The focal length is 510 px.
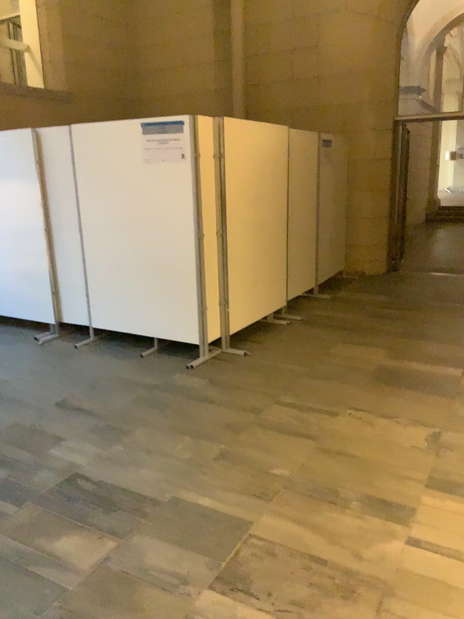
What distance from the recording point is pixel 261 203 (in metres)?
4.77

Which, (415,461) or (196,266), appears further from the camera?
(196,266)

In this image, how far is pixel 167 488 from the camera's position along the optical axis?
2525 mm

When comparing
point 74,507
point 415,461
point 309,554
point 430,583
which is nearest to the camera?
point 430,583

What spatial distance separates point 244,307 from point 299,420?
1.69 metres

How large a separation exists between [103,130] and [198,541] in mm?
3317

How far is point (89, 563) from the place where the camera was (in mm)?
2047

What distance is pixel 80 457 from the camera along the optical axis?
9.33ft

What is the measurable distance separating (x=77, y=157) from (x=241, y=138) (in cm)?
143

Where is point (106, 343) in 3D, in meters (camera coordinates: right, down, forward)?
(-1.14, 0.37, 4.68)

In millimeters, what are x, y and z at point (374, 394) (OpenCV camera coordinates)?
(987, 628, 3527)

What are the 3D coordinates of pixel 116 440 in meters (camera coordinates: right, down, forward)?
(-0.68, 0.81, 3.01)

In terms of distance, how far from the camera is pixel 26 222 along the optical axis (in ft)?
16.1

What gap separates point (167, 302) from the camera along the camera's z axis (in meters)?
4.34

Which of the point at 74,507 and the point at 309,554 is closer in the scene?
the point at 309,554

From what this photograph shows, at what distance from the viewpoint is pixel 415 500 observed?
2375 mm

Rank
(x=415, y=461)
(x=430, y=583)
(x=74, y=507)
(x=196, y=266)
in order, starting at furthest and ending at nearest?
(x=196, y=266) > (x=415, y=461) > (x=74, y=507) > (x=430, y=583)

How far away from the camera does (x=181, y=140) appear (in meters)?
3.91

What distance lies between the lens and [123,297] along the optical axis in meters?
4.57

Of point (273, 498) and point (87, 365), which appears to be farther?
point (87, 365)

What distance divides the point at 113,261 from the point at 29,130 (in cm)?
148

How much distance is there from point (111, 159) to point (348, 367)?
257 cm

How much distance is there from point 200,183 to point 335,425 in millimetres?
2078
